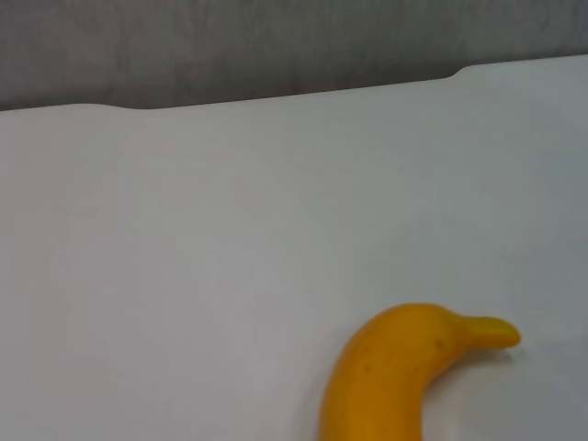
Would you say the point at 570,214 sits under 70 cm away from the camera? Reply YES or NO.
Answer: YES
